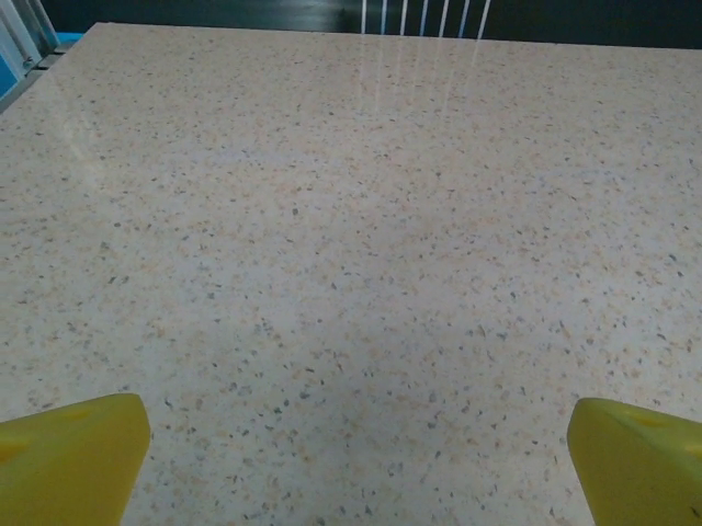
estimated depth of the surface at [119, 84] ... 335 mm
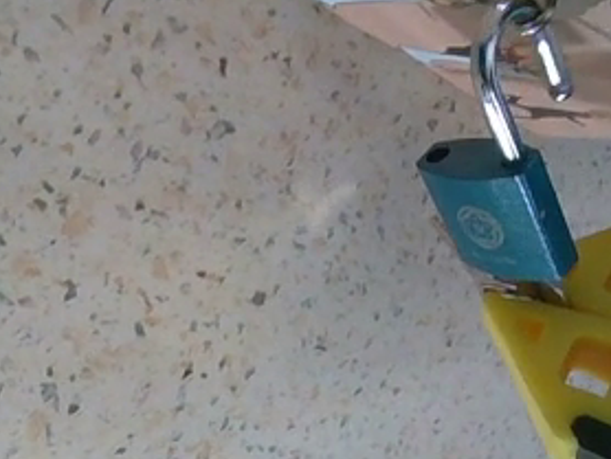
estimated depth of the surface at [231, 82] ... 170 mm
